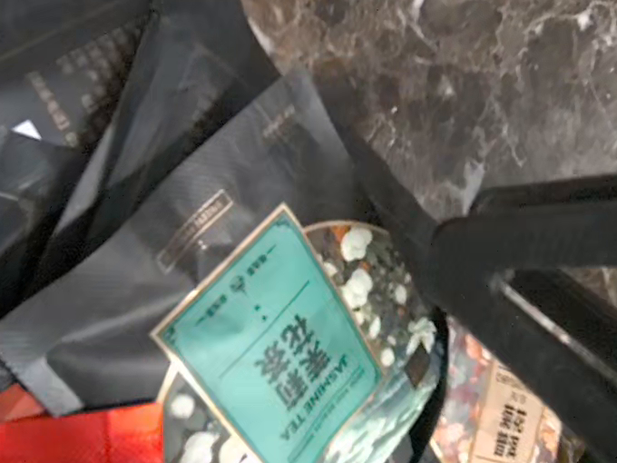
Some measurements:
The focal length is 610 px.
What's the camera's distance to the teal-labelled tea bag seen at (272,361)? The teal-labelled tea bag seen at (272,361) appears at a camera distance of 133 millimetres.
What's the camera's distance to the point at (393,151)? The point at (393,151) appears at a camera distance of 177 millimetres.
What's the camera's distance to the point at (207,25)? The point at (207,25) appears at a camera distance of 144 millimetres.
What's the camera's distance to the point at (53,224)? The point at (53,224) appears at a camera distance of 121 millimetres.
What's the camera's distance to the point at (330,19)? The point at (330,19) appears at a camera distance of 167 millimetres.
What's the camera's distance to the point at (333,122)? The point at (333,122) appears at a camera distance of 160 millimetres.
